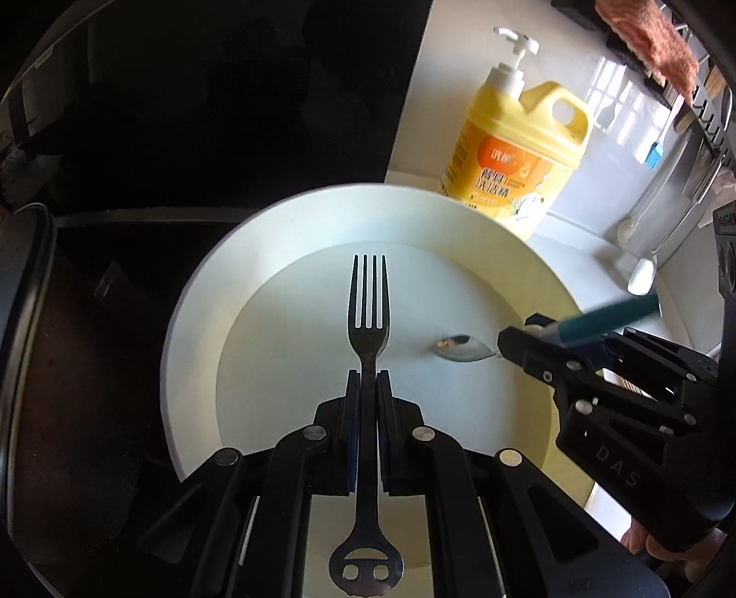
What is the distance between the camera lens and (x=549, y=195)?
0.250 m

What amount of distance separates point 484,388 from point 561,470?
0.092 metres

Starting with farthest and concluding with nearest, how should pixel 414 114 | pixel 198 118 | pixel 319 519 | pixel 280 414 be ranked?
pixel 414 114 > pixel 198 118 > pixel 280 414 > pixel 319 519

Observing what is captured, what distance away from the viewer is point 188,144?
20.2 cm

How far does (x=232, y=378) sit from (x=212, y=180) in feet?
0.686

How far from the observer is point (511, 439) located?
17.5 cm

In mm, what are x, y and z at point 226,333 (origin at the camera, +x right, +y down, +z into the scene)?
(-98, 18, 178)

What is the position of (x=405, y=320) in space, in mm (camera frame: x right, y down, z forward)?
(29, 10, 215)

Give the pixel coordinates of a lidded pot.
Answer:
(11, 307)

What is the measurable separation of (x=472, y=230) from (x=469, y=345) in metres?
0.105

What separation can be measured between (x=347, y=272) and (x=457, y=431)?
14.8 centimetres

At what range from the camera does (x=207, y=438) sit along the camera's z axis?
0.413 feet

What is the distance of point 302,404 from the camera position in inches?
6.56

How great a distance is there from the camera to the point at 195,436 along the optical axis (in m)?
0.112

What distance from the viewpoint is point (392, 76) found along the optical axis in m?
0.168

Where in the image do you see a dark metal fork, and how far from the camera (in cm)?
(369,341), 14.4 cm

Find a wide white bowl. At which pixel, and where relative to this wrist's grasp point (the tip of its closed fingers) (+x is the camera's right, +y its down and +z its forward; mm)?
[322,198], offset (-34, -117, 70)

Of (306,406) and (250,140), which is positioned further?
(250,140)

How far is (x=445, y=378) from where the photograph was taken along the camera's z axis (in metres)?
0.194

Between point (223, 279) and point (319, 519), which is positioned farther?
point (223, 279)
